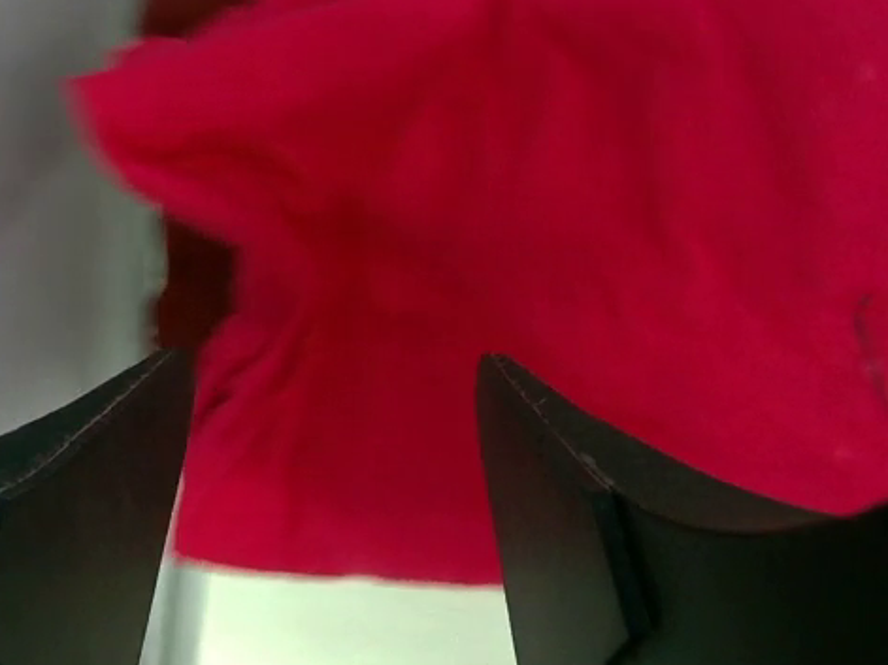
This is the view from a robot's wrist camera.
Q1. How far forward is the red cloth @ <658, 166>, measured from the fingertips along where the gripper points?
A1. Estimated 6.2 cm.

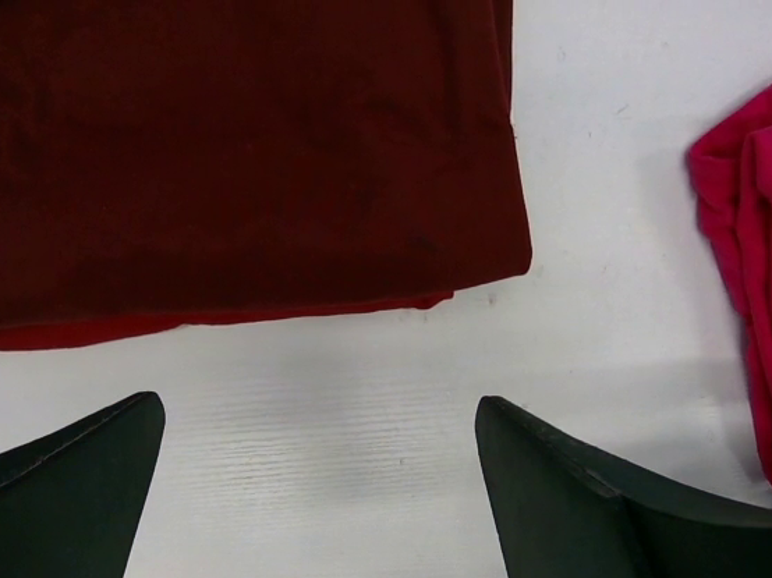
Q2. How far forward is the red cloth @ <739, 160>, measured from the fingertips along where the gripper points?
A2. Estimated 16.0 cm.

